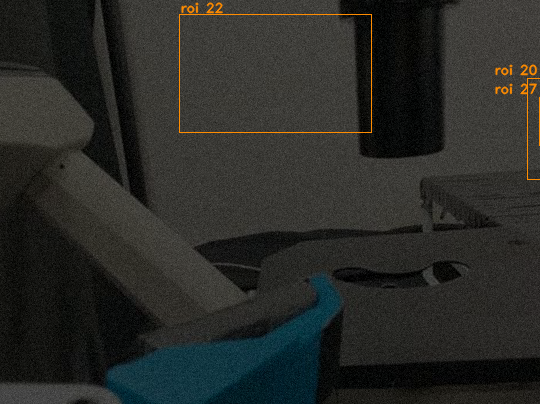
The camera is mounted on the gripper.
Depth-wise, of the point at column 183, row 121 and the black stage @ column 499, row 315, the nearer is the black stage @ column 499, row 315.
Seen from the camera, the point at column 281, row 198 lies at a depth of 130 cm.
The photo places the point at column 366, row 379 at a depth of 22 cm.
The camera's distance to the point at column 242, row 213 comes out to 133 cm.
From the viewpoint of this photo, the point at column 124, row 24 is 125 cm away.
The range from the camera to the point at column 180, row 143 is 130 cm.
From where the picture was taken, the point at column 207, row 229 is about 135 cm away.
